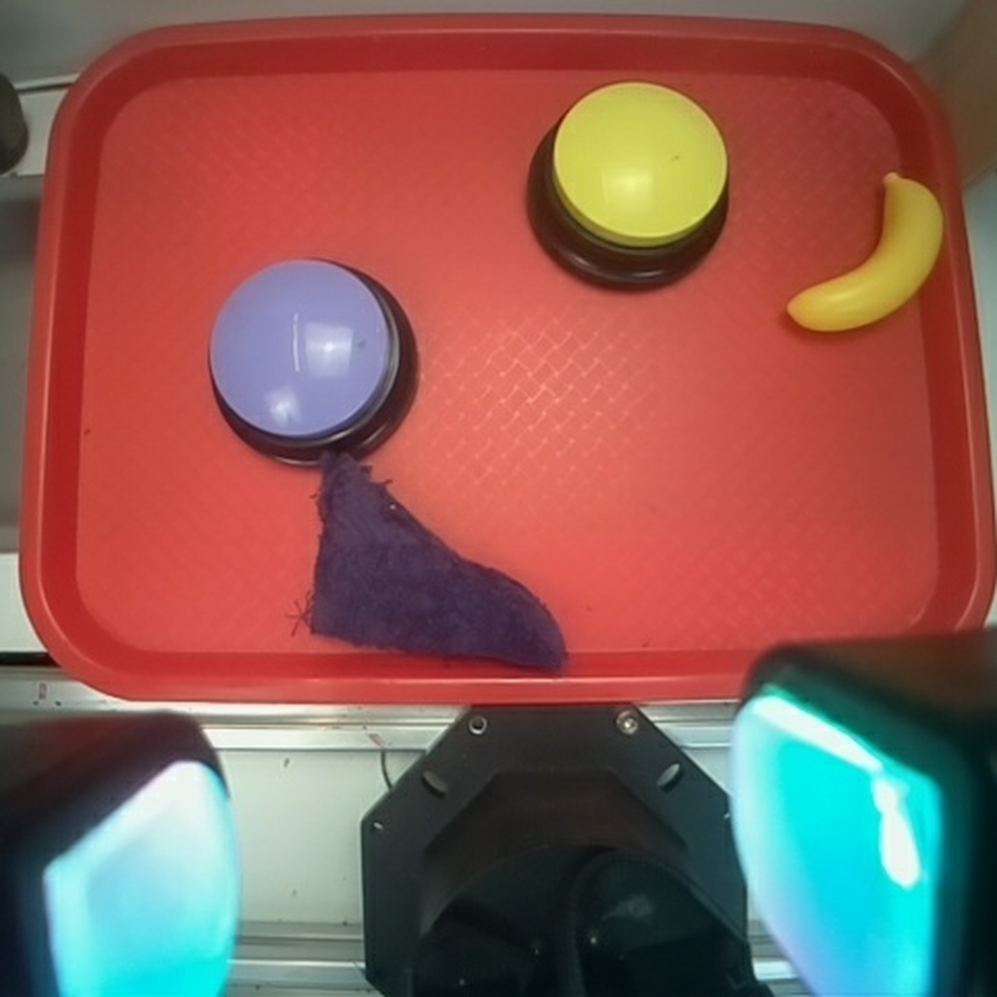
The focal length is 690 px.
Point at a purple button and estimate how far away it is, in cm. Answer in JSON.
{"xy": [304, 352], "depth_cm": 25.5}
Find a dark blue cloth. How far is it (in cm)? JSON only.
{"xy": [416, 586], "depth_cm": 26.8}
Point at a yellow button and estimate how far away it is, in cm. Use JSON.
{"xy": [638, 165], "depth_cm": 26.3}
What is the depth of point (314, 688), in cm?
26.9
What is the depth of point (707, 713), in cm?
28.0
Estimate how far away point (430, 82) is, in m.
0.301
